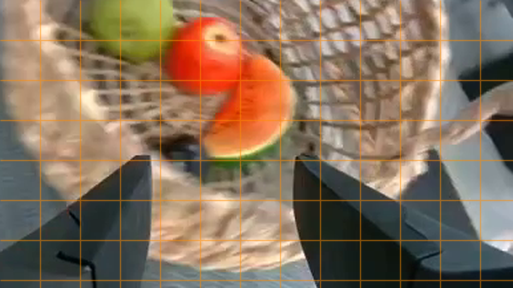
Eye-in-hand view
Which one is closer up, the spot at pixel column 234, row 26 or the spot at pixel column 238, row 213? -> the spot at pixel column 238, row 213
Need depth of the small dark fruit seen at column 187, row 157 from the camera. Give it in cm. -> 37.2 cm
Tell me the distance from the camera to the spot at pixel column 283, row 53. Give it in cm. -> 45.8 cm
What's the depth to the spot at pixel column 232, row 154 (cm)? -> 39.3 cm
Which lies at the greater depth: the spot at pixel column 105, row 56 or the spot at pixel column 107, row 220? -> the spot at pixel column 105, row 56
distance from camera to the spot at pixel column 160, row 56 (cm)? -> 41.9 cm
